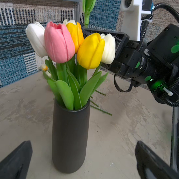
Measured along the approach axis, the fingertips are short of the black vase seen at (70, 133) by 9.0 centimetres.
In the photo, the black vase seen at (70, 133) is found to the left of the gripper.
